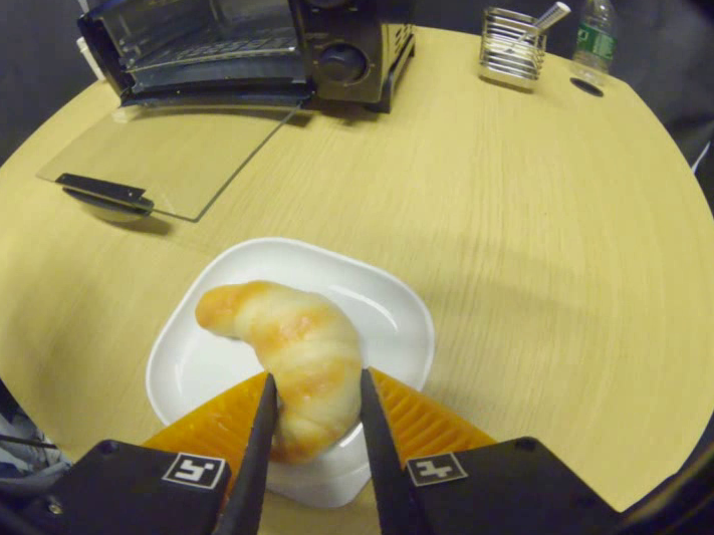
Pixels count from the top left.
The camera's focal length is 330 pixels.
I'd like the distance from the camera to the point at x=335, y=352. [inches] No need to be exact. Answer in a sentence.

From the lens, the point at x=335, y=352 is about 5 inches away.

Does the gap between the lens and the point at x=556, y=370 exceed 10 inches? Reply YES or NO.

NO

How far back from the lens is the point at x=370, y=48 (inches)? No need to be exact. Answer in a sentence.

The point at x=370, y=48 is at a depth of 8 inches.

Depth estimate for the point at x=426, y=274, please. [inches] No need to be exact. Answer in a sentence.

The camera depth at the point at x=426, y=274 is 7 inches.

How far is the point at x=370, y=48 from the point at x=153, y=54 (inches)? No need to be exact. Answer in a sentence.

The point at x=370, y=48 and the point at x=153, y=54 are 12 inches apart.

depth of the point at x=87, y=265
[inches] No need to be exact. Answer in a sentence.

Looking through the camera, the point at x=87, y=265 is about 8 inches away.

